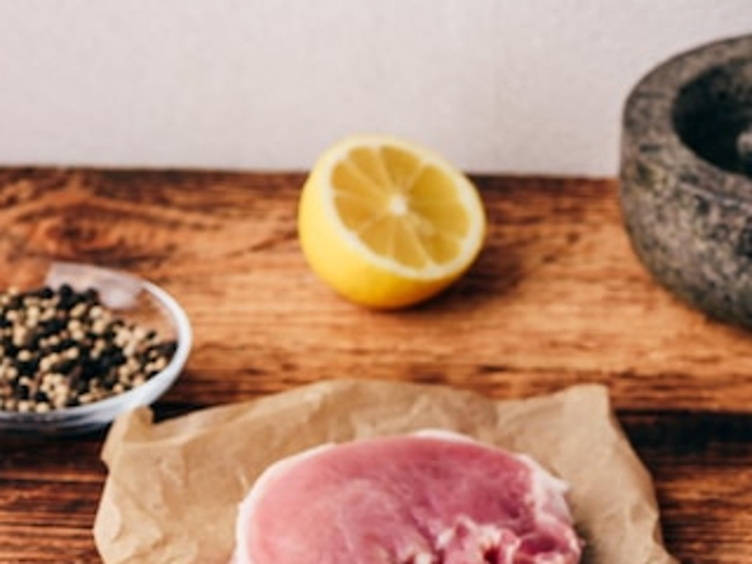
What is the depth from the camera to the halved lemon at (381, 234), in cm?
99.6
